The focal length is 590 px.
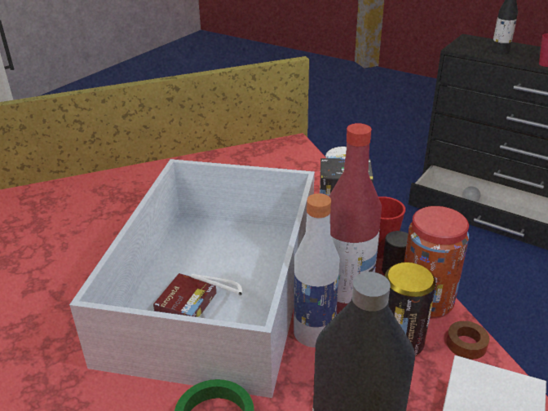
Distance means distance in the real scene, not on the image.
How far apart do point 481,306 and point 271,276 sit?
1.07 meters

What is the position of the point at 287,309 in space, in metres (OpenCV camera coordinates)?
(0.019, 0.147, 0.827)

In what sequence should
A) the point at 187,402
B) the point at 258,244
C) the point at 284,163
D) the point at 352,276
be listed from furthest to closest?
the point at 284,163
the point at 258,244
the point at 352,276
the point at 187,402

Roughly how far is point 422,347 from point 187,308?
0.34 meters

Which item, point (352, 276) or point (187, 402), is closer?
point (187, 402)

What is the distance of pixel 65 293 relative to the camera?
931 mm

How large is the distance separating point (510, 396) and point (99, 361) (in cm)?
52.2

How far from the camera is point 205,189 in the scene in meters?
1.06

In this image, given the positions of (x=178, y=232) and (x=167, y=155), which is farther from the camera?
(x=167, y=155)

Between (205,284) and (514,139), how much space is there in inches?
59.60

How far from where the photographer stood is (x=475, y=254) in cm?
200.0

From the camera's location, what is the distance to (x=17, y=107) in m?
1.12

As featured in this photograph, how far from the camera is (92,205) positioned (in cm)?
114.4

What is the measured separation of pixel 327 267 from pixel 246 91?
0.63 meters

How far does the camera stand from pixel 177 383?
78.2 centimetres

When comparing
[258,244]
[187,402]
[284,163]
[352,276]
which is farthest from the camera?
[284,163]

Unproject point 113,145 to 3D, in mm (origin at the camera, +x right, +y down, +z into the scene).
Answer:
(-339, -127, 1234)

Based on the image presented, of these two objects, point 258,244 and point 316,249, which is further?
point 258,244

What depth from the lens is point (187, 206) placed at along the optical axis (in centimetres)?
108.8

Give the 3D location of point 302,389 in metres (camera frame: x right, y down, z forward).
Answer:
(0.038, 0.242, 0.772)

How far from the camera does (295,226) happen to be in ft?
2.86

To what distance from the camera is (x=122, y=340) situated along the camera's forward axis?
0.76 m

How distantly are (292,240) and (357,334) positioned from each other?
14.38 inches
